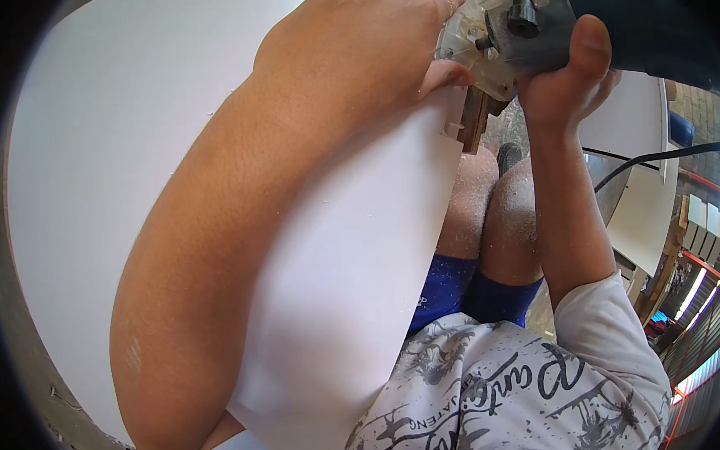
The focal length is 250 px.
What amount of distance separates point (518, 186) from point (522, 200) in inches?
0.83

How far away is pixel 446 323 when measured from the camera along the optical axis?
1.272 feet

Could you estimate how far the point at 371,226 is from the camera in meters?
0.180

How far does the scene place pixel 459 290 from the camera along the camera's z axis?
38.9cm

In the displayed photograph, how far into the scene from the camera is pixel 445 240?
36.4cm

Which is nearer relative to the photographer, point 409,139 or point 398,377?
point 409,139

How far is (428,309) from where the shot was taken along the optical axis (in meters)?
0.395

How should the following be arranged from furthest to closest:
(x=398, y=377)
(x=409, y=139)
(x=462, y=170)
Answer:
1. (x=462, y=170)
2. (x=398, y=377)
3. (x=409, y=139)

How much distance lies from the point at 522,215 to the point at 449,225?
0.114 meters

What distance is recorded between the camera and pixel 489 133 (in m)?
0.683

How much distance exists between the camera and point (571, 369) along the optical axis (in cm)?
14.3

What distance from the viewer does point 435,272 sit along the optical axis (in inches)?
14.77

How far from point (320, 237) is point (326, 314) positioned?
0.068 metres

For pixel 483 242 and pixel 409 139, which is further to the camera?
pixel 483 242

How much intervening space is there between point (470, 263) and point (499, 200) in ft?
0.371

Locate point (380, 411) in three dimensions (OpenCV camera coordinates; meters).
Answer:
(0.017, 0.182, 0.194)

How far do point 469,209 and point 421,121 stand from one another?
234 mm

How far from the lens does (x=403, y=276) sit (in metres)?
0.203

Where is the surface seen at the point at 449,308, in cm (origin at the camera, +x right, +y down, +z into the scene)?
(15.7, 14.8, 40.5)

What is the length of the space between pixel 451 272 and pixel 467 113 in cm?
25.3

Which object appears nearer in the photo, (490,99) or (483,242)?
(490,99)

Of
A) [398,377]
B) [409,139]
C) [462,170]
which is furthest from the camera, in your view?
[462,170]

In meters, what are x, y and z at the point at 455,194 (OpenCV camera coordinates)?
(0.144, -0.048, 0.359)
